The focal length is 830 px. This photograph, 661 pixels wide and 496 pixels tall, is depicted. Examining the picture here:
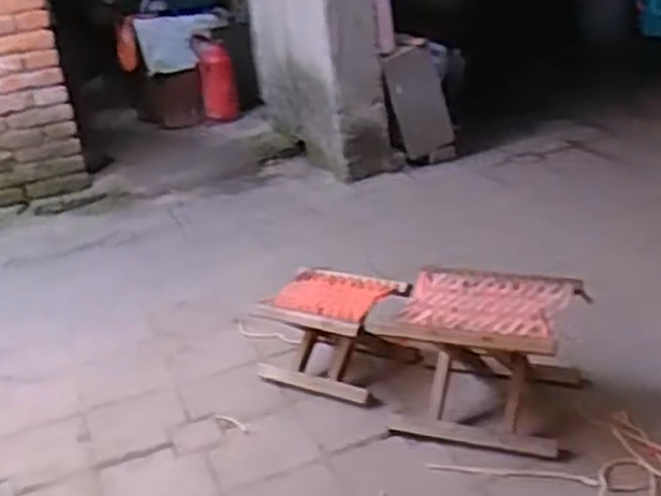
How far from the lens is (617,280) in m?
2.138

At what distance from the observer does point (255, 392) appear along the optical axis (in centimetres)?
183.5

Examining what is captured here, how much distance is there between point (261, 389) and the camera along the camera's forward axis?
1847 millimetres

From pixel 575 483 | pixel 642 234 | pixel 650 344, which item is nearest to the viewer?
pixel 575 483

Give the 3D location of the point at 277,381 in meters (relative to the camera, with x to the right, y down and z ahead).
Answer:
(-0.119, 0.300, 1.857)

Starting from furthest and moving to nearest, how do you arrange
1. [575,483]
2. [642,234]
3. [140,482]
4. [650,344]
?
[642,234], [650,344], [140,482], [575,483]

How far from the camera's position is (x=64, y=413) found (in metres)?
1.848

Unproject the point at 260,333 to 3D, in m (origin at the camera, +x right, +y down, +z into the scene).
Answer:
(-0.176, 0.214, 2.074)

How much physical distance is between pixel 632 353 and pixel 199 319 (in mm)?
1059

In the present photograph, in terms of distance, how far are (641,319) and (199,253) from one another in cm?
133.1

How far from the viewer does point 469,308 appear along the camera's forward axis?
1.565 metres

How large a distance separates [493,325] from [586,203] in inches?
53.25

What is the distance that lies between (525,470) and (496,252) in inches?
40.21

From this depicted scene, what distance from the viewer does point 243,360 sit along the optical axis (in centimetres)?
196.1

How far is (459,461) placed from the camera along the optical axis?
1.517 m

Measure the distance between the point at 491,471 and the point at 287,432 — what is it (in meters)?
0.419

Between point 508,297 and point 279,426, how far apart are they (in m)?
0.528

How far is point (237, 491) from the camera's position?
1500 millimetres

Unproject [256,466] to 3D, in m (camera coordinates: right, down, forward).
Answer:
(-0.139, 0.413, 1.563)

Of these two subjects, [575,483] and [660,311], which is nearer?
[575,483]

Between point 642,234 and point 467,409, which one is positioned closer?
point 467,409

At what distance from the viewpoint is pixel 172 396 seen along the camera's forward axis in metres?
1.853

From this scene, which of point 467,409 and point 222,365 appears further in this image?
point 222,365
